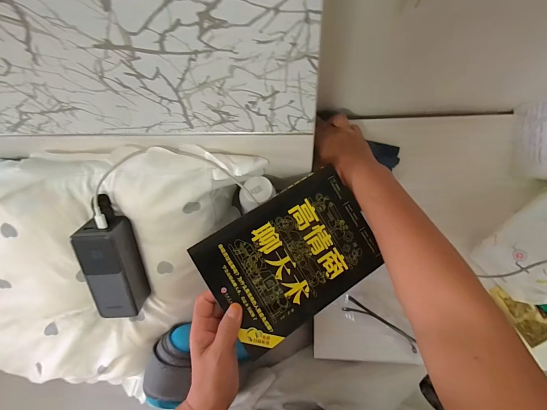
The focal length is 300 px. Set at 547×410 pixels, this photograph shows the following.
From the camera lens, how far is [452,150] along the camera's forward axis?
1.713 ft

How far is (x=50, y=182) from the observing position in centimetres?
37.2

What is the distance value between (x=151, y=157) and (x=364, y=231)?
274 mm

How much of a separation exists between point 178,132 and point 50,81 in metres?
0.108

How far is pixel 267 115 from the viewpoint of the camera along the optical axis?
26.6 centimetres

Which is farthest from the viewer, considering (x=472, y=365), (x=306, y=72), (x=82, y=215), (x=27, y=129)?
(x=82, y=215)

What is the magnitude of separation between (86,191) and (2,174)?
0.095m

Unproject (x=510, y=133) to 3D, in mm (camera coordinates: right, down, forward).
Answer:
(375, -113, 474)

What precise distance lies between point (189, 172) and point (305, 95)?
0.177m

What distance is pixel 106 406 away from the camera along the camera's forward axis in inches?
24.75

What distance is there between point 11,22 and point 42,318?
15.90 inches

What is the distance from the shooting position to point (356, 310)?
0.455 metres

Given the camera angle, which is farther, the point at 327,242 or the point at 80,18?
the point at 327,242

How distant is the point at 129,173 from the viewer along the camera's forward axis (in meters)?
0.370

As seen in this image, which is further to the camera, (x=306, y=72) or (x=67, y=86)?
(x=67, y=86)

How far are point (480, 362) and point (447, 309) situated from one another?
0.044 m

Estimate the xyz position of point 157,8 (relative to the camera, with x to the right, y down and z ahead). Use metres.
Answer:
(-0.064, -0.107, 0.163)

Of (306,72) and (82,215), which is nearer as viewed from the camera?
(306,72)

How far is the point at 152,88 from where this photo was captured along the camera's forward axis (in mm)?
235

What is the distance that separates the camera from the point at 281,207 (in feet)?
1.200

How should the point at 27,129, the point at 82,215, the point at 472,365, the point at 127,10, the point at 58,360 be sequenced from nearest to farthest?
the point at 127,10 → the point at 472,365 → the point at 27,129 → the point at 82,215 → the point at 58,360

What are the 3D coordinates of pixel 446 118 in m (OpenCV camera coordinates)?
(0.295, -0.148, 0.508)

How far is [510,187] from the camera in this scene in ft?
1.600
